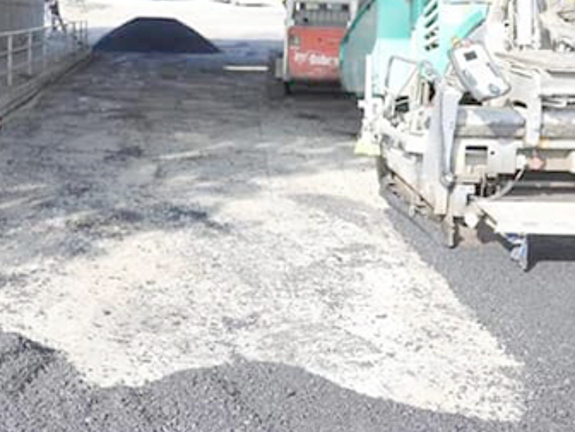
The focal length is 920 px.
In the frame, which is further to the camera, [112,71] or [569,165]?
[112,71]

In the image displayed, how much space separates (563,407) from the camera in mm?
3866

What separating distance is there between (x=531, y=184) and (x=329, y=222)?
59.8 inches

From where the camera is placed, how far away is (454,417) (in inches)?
148

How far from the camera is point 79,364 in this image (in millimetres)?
4044

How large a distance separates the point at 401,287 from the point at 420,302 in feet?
0.87

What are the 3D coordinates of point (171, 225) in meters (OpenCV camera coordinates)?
(-0.82, 0.06, 6.53)

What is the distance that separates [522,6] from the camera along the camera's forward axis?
6.28 meters

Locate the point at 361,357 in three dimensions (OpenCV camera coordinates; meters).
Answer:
(0.32, 0.62, 4.30)

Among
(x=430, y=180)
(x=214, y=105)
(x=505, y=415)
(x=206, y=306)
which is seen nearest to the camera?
(x=505, y=415)

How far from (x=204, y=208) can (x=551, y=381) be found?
3514 mm

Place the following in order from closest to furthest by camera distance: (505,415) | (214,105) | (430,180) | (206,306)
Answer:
1. (505,415)
2. (206,306)
3. (430,180)
4. (214,105)

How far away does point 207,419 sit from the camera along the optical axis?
141 inches

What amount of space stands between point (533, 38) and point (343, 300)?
7.89 feet

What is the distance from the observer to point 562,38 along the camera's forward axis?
605 centimetres

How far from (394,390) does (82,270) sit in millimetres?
2209

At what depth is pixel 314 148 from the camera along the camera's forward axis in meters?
10.2

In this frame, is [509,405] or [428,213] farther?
[428,213]

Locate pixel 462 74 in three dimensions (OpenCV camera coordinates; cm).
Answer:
(105, -85, 561)

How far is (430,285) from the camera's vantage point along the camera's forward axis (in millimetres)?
5393

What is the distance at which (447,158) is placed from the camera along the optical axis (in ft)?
17.9

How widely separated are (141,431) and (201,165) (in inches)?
218

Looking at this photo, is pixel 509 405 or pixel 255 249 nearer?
pixel 509 405
